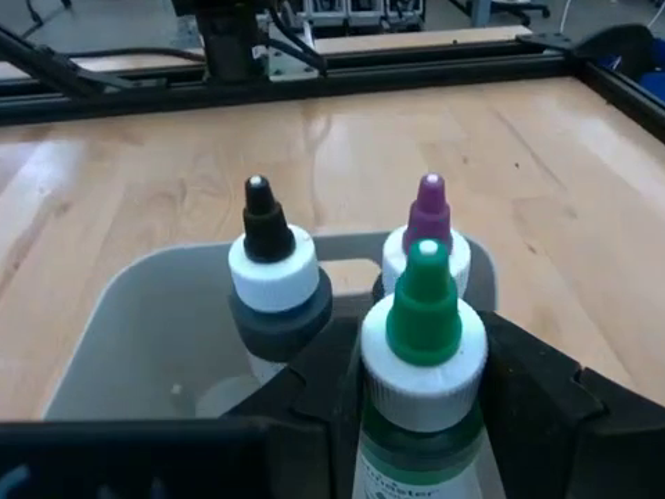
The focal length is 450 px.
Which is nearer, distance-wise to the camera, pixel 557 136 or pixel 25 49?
pixel 557 136

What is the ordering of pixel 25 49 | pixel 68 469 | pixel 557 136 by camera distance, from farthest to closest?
pixel 25 49 → pixel 557 136 → pixel 68 469

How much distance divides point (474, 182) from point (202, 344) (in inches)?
9.10

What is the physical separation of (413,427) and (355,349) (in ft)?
0.07

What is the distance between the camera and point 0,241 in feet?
1.06

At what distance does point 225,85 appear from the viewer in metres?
0.45

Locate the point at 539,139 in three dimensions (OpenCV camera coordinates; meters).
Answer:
(0.180, -0.096, 0.374)

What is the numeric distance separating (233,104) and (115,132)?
110 millimetres

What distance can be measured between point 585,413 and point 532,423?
13mm

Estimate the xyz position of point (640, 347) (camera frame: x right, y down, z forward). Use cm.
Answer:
(15.8, 5.0, 21.5)

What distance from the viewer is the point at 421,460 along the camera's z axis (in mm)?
91

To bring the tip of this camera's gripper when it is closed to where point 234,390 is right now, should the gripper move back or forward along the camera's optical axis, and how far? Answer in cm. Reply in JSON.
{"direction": "forward", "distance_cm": 10.6}

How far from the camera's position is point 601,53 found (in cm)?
45.2

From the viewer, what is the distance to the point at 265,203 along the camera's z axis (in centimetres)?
12.7

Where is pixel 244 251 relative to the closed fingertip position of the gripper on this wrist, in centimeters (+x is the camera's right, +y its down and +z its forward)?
(-4.8, -1.8, 3.3)

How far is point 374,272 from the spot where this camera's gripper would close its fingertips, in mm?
164

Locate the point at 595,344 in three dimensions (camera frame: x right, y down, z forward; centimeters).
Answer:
(13.6, 4.9, 21.9)

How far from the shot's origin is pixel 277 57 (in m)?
0.47

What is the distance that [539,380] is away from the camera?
0.07 meters

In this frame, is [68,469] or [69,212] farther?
[69,212]

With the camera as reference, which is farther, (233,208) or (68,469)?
(233,208)

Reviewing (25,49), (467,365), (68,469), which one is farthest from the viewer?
(25,49)

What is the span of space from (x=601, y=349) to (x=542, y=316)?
0.03 m

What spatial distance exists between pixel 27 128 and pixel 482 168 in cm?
42.3

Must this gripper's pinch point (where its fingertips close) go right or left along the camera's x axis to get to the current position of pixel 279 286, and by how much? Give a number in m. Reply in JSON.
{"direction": "left", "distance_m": 0.037}

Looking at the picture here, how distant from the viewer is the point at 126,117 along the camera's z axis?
454 millimetres

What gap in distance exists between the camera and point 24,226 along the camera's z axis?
1.089 ft
